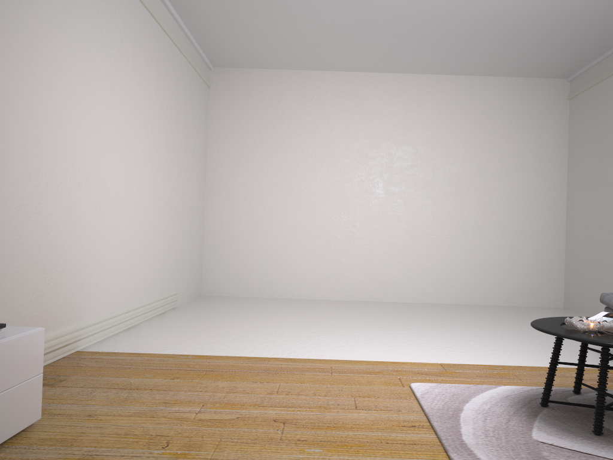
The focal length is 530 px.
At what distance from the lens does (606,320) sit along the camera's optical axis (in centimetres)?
267

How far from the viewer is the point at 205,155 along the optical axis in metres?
7.35

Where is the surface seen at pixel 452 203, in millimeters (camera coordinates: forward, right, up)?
(7438, 1755, 382)

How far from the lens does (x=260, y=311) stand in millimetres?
6041

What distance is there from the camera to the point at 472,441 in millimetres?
2258

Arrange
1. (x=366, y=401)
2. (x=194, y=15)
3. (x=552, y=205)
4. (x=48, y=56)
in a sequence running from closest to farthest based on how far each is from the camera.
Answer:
(x=366, y=401) → (x=48, y=56) → (x=194, y=15) → (x=552, y=205)

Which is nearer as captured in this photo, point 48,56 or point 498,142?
point 48,56

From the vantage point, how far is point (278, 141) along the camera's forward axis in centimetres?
745

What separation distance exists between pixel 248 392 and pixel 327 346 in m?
1.41

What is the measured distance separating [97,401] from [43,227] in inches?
48.0

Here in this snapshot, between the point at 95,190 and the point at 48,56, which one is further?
the point at 95,190

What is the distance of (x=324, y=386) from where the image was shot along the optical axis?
10.0 ft

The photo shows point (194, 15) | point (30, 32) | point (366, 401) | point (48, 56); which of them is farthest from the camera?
point (194, 15)

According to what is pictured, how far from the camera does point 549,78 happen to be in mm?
7453

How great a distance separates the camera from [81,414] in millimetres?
2452

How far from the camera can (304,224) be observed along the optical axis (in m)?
7.44

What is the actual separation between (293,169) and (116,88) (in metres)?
3.41

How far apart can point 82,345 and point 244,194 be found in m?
3.91

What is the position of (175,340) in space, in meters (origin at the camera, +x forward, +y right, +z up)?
(4.27, -1.23, -0.88)

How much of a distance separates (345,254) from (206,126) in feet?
8.66

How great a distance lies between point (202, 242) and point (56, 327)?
392cm

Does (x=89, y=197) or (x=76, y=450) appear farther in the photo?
(x=89, y=197)

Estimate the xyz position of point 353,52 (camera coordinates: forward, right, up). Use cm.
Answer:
(669, 32, 225)
